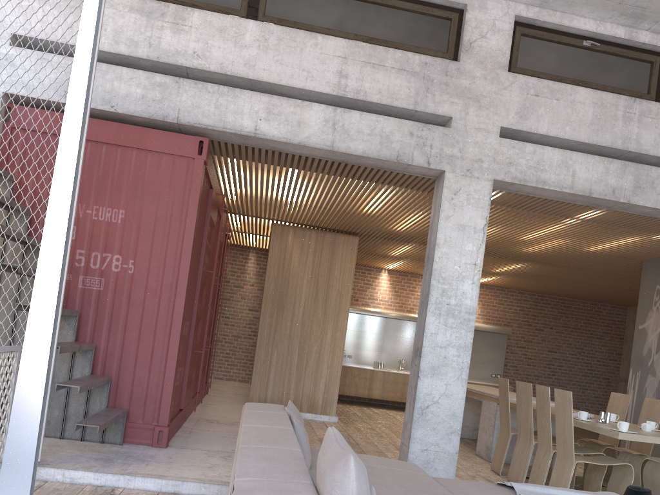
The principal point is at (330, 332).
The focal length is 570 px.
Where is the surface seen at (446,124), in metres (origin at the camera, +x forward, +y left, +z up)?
(5.99, -1.24, 2.21)

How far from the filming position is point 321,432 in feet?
27.6

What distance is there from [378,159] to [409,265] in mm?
6946

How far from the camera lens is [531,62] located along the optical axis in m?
6.04

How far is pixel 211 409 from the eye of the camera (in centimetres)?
847

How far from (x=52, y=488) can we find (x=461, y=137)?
4940mm

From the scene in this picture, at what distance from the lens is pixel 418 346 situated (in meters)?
5.93

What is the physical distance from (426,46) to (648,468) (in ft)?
16.1

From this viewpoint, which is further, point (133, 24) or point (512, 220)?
point (512, 220)

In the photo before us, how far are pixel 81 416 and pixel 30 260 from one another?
1.54 meters

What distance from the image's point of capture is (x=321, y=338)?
9584mm

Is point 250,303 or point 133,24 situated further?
point 250,303

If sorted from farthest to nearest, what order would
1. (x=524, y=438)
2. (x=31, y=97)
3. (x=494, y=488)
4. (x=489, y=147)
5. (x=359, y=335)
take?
(x=359, y=335) > (x=524, y=438) > (x=489, y=147) > (x=31, y=97) > (x=494, y=488)

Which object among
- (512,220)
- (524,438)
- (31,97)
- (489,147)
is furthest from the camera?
(512,220)

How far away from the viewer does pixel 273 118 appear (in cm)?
559

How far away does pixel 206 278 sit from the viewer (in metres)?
7.26

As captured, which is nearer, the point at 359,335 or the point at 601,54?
the point at 601,54

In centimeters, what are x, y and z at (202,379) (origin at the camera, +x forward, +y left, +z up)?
(869, 197, -73)

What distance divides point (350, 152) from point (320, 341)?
14.4 ft

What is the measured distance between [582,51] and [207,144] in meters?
4.15

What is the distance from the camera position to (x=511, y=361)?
46.7 ft

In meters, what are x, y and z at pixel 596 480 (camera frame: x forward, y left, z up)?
(6.00, -2.83, -1.57)

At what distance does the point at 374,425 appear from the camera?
983 cm
